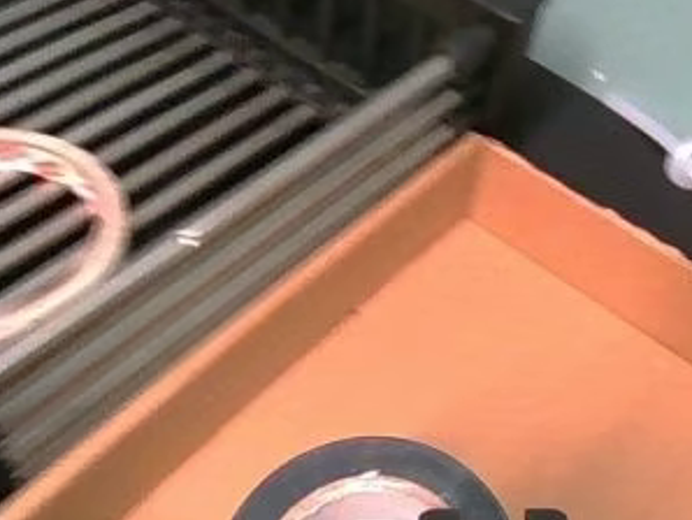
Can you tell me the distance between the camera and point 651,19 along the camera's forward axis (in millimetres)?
357

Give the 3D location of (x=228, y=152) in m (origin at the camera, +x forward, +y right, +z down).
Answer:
(0.363, -0.045, -0.042)

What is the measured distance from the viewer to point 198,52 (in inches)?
15.93

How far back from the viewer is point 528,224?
329mm

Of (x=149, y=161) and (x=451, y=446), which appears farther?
(x=149, y=161)

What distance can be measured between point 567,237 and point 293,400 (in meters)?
0.111

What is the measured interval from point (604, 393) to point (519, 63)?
117 millimetres

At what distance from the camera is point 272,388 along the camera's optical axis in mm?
299

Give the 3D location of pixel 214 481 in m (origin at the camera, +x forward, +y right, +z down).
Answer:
(0.278, -0.038, 0.066)

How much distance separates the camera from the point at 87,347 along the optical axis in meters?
0.226

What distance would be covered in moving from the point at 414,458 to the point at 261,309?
92 millimetres

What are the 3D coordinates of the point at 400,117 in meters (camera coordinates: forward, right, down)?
(0.282, 0.017, -0.044)

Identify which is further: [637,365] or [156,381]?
[637,365]

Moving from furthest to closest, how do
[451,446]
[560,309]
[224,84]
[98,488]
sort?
[224,84]
[560,309]
[451,446]
[98,488]

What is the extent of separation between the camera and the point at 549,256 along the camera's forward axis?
331 mm

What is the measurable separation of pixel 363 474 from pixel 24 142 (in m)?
0.213

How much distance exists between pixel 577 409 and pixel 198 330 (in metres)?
0.127

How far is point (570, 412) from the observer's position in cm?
29.8

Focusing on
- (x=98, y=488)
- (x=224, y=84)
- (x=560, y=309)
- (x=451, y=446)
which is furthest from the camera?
(x=224, y=84)

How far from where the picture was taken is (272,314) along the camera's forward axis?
10.74 inches

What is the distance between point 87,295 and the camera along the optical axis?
22.4 cm

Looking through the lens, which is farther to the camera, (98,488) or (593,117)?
(593,117)

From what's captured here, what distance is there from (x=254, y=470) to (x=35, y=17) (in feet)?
0.765
